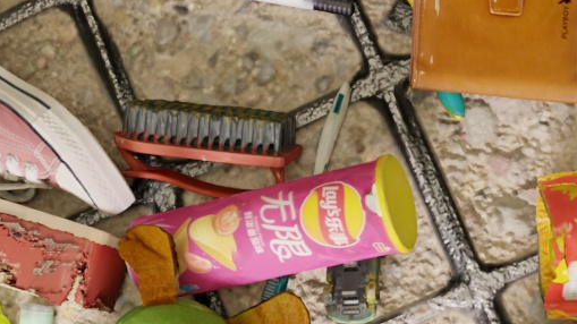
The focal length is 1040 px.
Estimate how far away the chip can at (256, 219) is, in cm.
77.1
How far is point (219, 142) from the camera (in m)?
0.778
